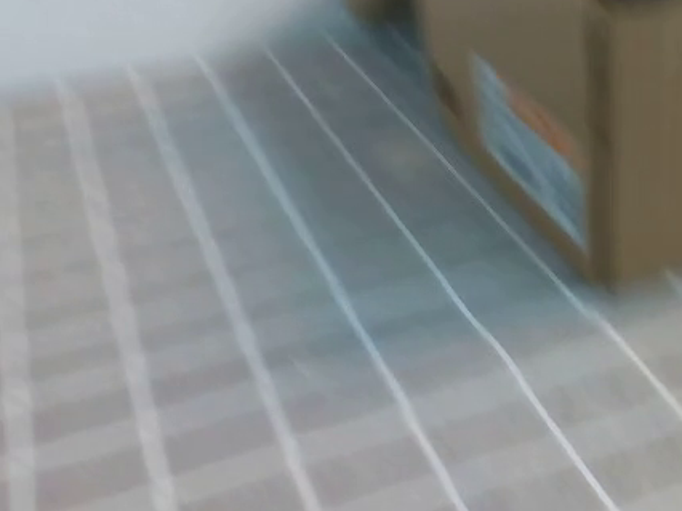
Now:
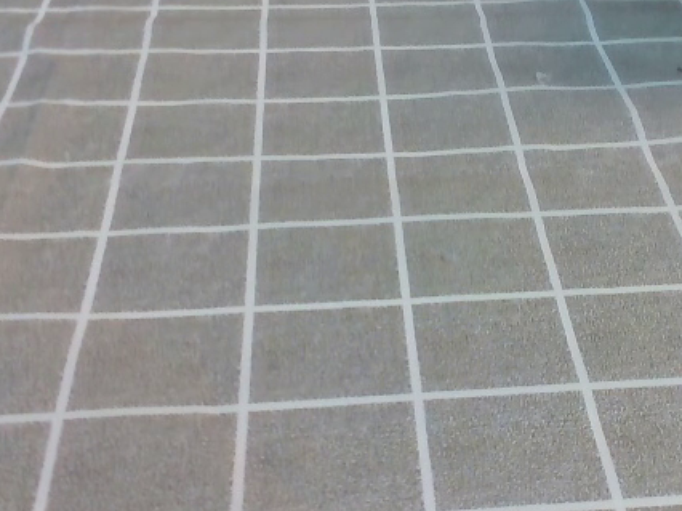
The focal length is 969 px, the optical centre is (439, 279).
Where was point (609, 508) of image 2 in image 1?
out of view
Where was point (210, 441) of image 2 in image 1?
out of view
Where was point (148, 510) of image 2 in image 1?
out of view
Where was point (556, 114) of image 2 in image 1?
[320, 401]
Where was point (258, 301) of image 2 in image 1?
out of view
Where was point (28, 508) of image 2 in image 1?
out of view
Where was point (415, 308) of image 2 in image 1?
out of view
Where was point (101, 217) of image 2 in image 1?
out of view
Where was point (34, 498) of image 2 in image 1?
out of view
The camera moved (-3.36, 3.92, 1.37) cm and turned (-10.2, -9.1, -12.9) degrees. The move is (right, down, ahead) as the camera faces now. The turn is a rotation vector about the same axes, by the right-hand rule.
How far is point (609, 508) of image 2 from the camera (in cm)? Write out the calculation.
In image 1: out of view, so can't triangulate
Depth by eye ≈ 24.8 cm
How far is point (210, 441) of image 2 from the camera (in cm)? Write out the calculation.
In image 1: out of view, so can't triangulate
Depth by eye ≈ 25.9 cm
